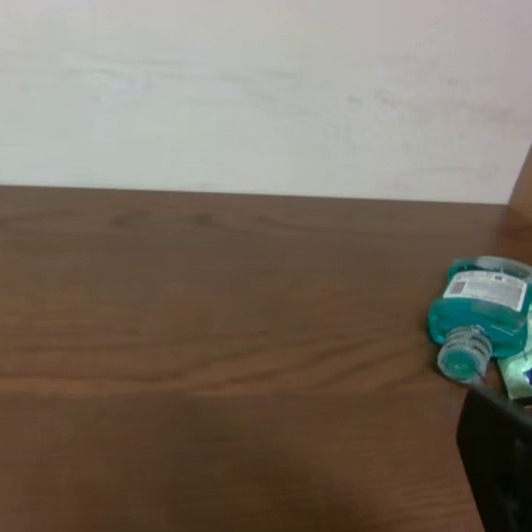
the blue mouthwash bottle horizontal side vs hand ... Right
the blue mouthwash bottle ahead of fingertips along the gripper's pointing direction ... 263 mm
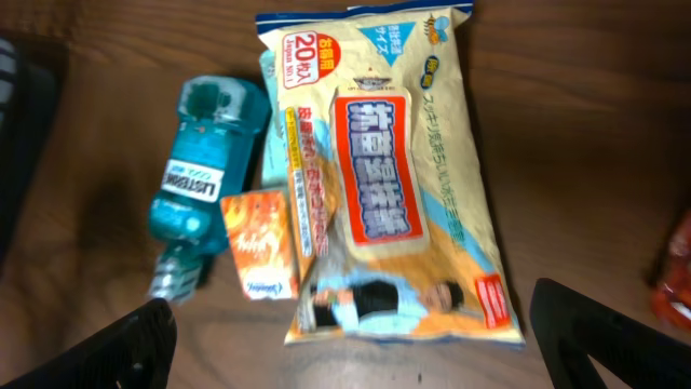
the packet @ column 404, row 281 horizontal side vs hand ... Right
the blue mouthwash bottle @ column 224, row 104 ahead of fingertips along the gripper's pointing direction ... 188 mm
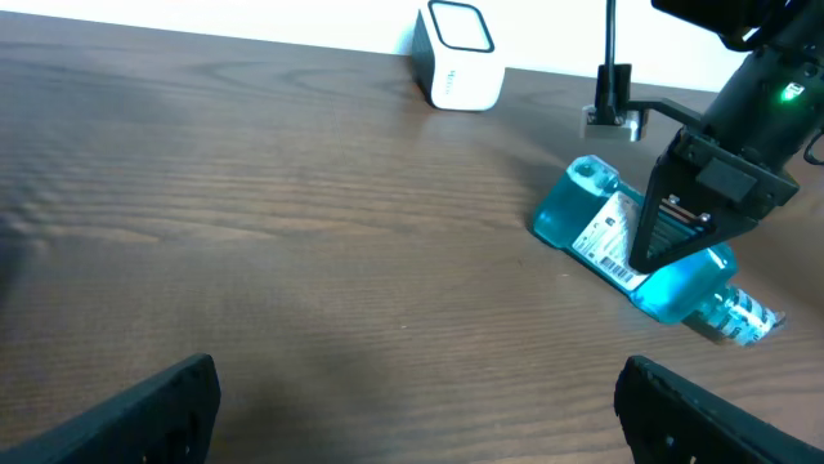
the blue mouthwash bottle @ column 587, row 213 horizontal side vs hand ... Right
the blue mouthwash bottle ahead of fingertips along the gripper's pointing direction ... 227 mm
